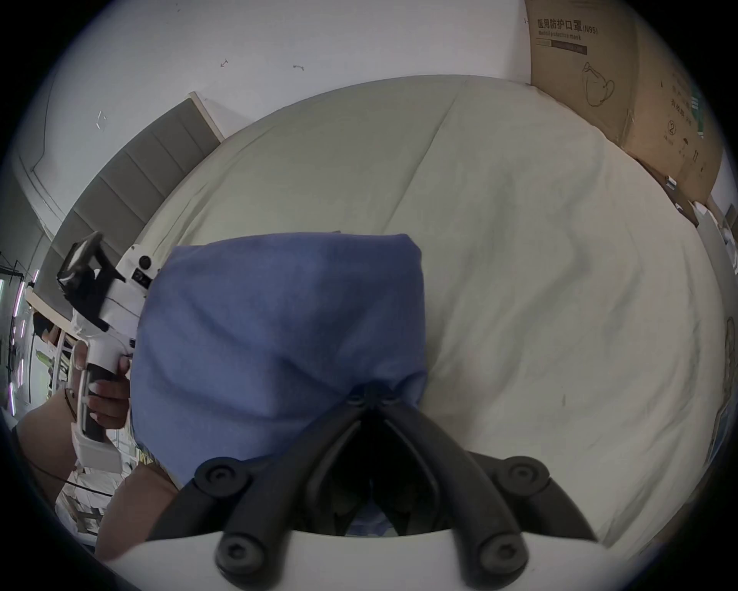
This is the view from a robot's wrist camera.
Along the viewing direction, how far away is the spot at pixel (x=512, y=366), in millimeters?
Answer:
approx. 89 millimeters
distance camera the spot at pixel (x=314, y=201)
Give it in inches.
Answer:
approx. 7.3 inches
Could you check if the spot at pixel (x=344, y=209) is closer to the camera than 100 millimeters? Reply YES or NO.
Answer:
NO
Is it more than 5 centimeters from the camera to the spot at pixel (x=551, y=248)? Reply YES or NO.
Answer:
YES
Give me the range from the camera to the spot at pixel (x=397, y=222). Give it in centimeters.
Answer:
approx. 14.8 centimeters
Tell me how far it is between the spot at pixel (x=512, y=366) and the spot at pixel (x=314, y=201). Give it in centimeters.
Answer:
approx. 19.8 centimeters
